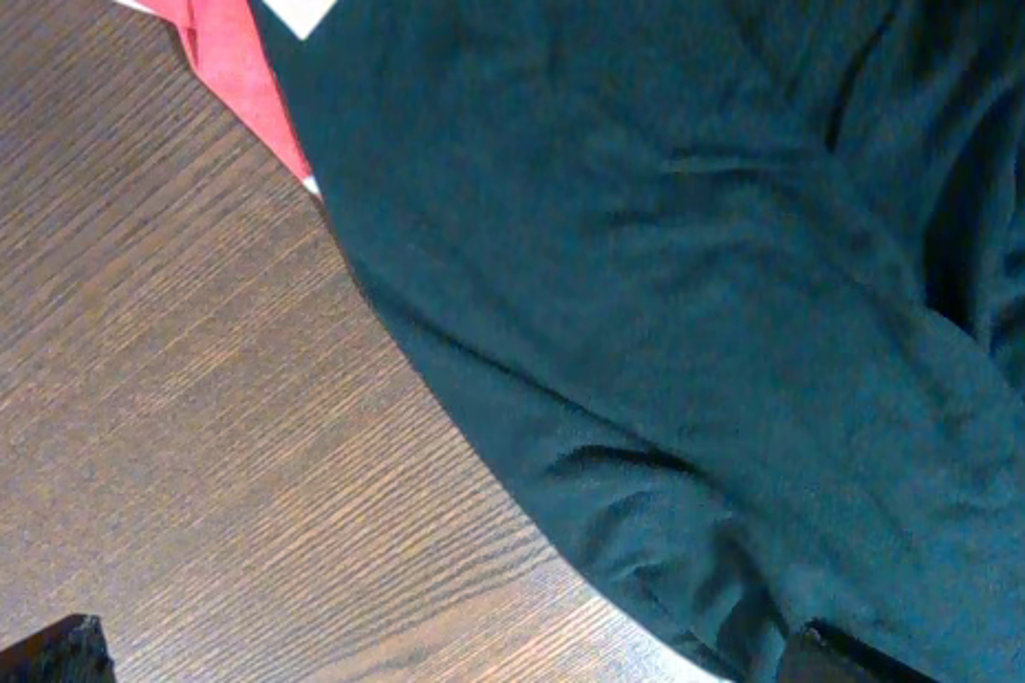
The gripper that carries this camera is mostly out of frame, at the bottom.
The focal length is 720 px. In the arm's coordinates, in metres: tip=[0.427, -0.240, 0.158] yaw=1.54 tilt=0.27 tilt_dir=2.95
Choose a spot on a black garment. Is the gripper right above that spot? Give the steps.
Black garment: pixel (746, 267)
Where the gripper would land: (424, 416)
Error right in the picture: about 0.109 m
Error up in the picture: about 0.054 m
Picture right, in the arm's axes = (cos(yaw), sin(yaw)) = (cos(1.54), sin(1.54)) = (0.031, 1.000)
Picture up, in the arm's axes = (-sin(yaw), cos(yaw)) = (-1.000, 0.031)
Move = error right * picture right + error up * picture up = 0.109 * (0.031, 1.000) + 0.054 * (-1.000, 0.031) = (-0.051, 0.111) m
Goal = tip + move = (0.427, -0.240) + (-0.051, 0.111) = (0.376, -0.129) m
Distance to move = sqrt((-0.051)^2 + 0.111^2) = 0.122 m
Lined up (within 0.02 m)? 0.122 >= 0.02, so no
